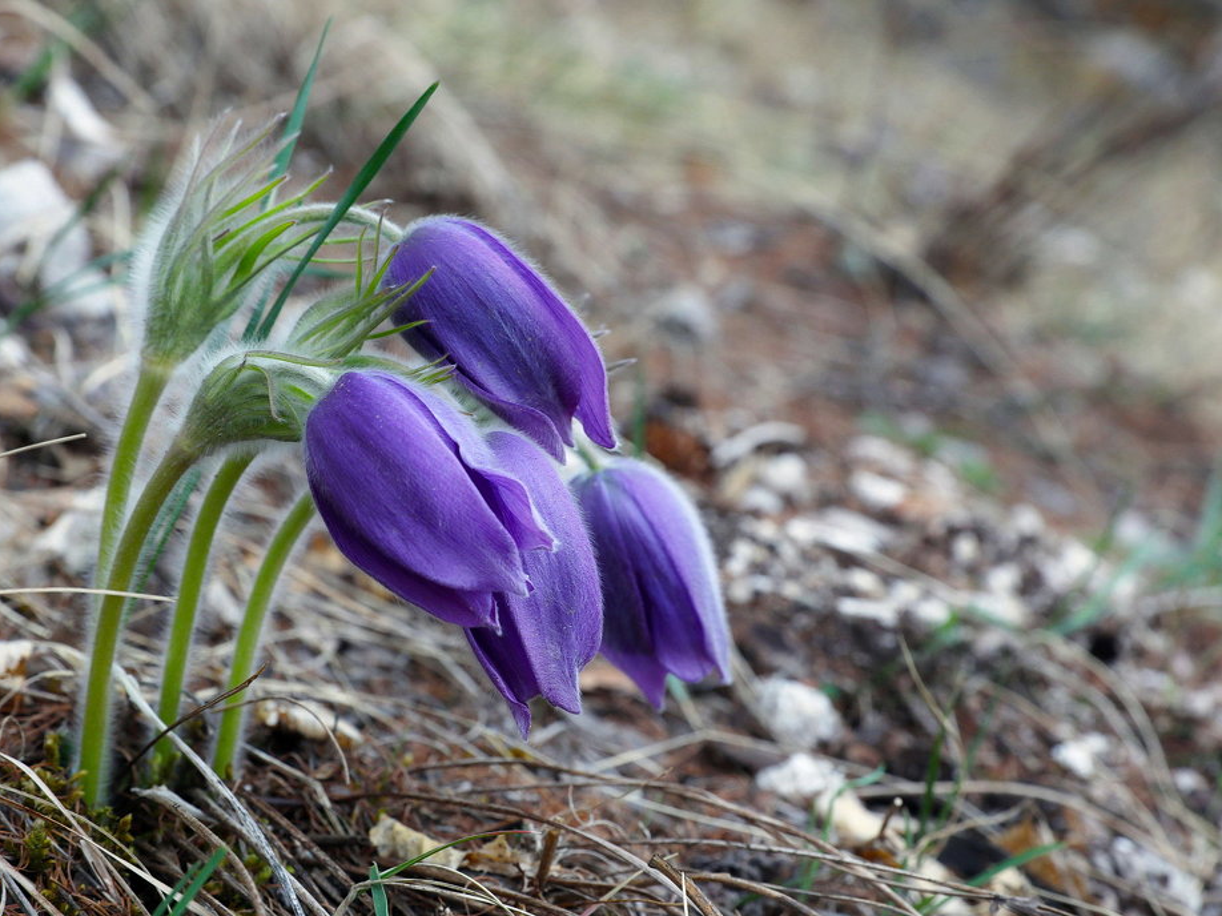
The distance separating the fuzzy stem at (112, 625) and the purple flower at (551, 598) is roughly seven centimetres.
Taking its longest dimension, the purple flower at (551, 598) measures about four centimetres.
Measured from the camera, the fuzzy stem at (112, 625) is twenty-five centimetres away.
